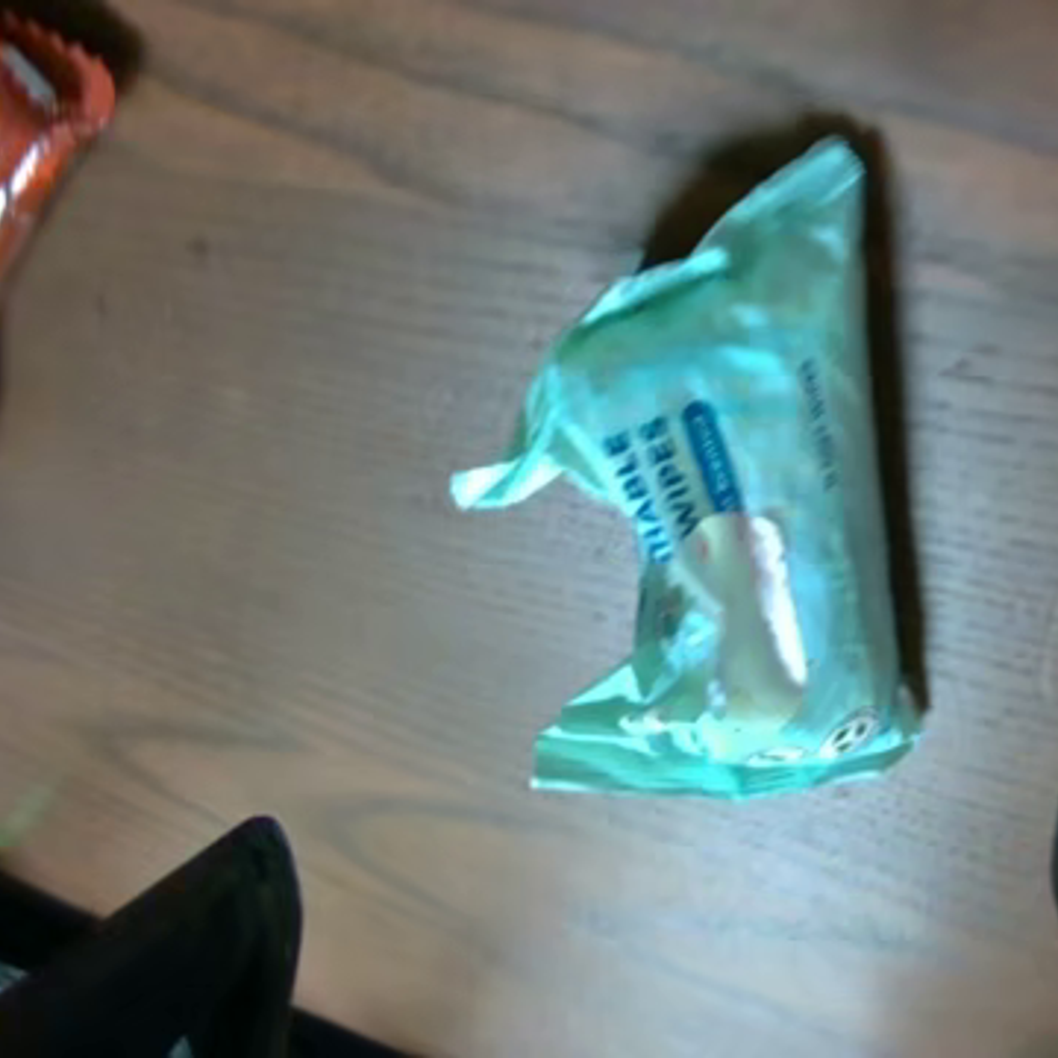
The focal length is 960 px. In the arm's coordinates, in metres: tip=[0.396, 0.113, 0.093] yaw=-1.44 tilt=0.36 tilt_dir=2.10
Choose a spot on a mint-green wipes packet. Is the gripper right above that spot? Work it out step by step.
Mint-green wipes packet: at (697, 401)
Where the gripper would land: (792, 523)
Gap right in the picture ≈ -0.016 m
Gap up in the picture ≈ 0.019 m
Picture right, in the arm's axes = (cos(yaw), sin(yaw)) = (cos(-1.44), sin(-1.44)) = (0.130, -0.991)
Picture up, in the arm's axes = (-sin(yaw), cos(yaw)) = (0.991, 0.130)
Move = gap right × picture right + gap up × picture up = -0.016 × (0.130, -0.991) + 0.019 × (0.991, 0.130) = (0.017, 0.018) m
New position = tip + move = (0.396, 0.113) + (0.017, 0.018) = (0.413, 0.131) m
Length of the move = √(0.017² + 0.018²) = 0.025 m
Lined up (within 0.02 m)? 0.025 ≥ 0.02, so no
